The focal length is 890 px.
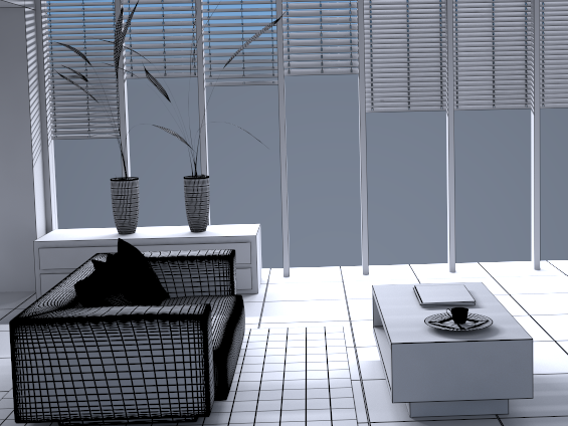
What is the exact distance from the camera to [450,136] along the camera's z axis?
718 cm

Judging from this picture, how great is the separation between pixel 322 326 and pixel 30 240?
2.63 m

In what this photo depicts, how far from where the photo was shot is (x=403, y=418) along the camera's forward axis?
4.18m

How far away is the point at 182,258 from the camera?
5443 millimetres

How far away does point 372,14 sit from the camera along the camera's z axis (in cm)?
717

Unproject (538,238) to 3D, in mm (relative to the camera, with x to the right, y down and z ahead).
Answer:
(2117, 214, 7282)

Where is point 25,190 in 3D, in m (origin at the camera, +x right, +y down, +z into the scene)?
(-2.01, -0.18, 7.06)

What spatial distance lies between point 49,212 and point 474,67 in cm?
368

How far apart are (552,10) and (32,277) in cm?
472

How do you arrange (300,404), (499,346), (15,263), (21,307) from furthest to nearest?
(15,263) → (21,307) → (300,404) → (499,346)

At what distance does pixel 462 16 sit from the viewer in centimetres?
716

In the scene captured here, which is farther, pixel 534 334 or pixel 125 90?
pixel 125 90

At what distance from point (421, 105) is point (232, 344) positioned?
3396 millimetres

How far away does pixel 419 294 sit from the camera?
4833 millimetres

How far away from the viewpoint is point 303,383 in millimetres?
4724

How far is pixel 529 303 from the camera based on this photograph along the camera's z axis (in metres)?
6.21

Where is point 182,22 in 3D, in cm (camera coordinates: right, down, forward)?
(-83, -156, 724)

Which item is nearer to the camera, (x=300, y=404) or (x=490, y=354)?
(x=490, y=354)

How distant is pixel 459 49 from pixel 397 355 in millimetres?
3849

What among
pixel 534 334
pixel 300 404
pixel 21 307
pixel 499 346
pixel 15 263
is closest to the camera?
pixel 499 346

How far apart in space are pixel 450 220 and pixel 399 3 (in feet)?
6.03

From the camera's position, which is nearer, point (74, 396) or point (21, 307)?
point (74, 396)

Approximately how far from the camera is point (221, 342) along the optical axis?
4456mm
